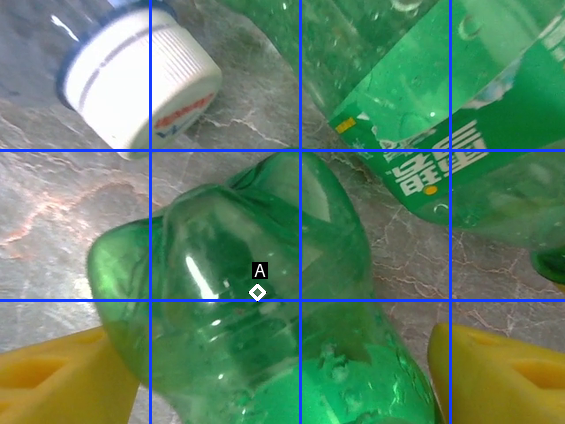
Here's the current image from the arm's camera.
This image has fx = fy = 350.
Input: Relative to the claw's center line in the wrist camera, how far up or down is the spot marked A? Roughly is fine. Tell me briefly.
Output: 3 cm up relative to the gripper axis.
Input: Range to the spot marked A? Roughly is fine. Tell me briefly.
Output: Somewhere near 7 cm.
